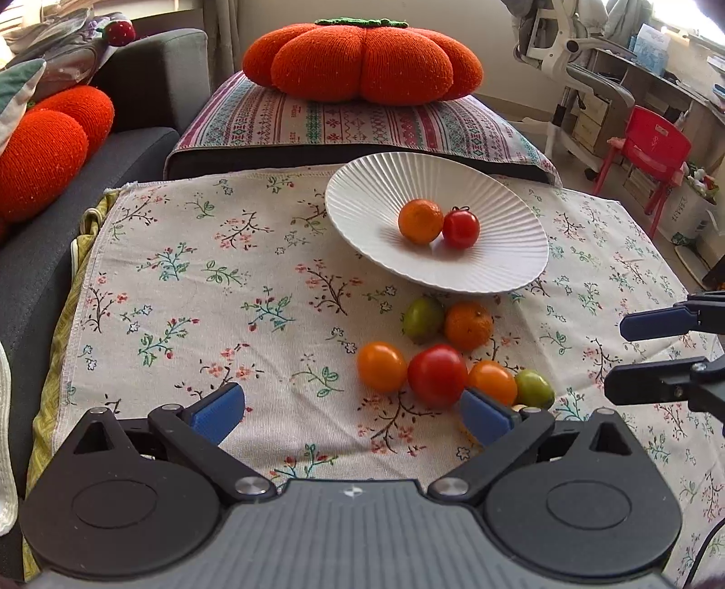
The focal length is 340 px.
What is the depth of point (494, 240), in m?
0.309
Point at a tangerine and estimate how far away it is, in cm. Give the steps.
Pixel: (421, 217)
Edge pixels: (403, 207), (439, 234)
Span in pixels = √((439 - 403)² + (234 - 207)²) = 45 px
Actual span ≈ 4.0 cm
Distance from the camera = focal length · actual span / span in pixels = 340 · 4.0 / 45 = 30.2 cm
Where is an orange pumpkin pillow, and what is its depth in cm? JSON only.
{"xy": [384, 62], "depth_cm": 32.1}
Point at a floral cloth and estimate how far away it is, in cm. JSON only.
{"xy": [215, 281], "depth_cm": 26.8}
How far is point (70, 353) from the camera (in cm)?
20.0
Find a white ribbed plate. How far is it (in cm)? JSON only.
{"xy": [366, 195], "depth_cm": 31.4}
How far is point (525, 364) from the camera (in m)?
0.241
